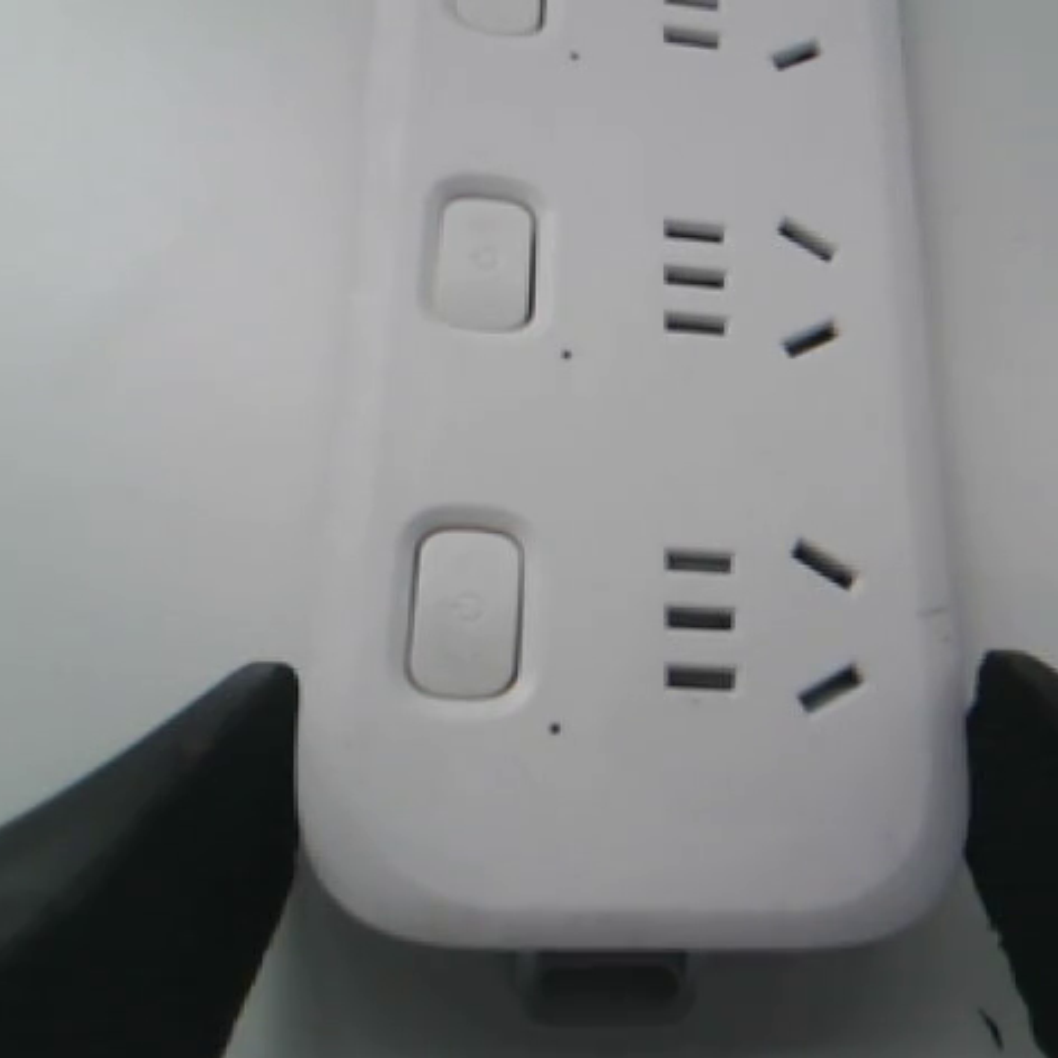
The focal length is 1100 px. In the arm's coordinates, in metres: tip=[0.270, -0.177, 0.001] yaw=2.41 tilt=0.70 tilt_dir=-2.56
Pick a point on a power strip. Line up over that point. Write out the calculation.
Power strip: at (628, 449)
Going straight down, the gripper lands at: (639, 781)
Gap right in the picture ≈ -0.003 m
Gap up in the picture ≈ 0.036 m
Picture right, in the arm's axes = (cos(yaw), sin(yaw)) = (cos(2.41), sin(2.41)) = (-0.744, 0.668)
Picture up, in the arm's axes = (-sin(yaw), cos(yaw)) = (-0.668, -0.744)
Move = gap right × picture right + gap up × picture up = -0.003 × (-0.744, 0.668) + 0.036 × (-0.668, -0.744) = (-0.022, -0.029) m
New position = tip + move = (0.270, -0.177) + (-0.022, -0.029) = (0.248, -0.206) m
Length of the move = √((-0.022)² + (-0.029)²) = 0.036 m
Lined up to begin with (within 0.02 m)? 0.036 ≥ 0.02, so no
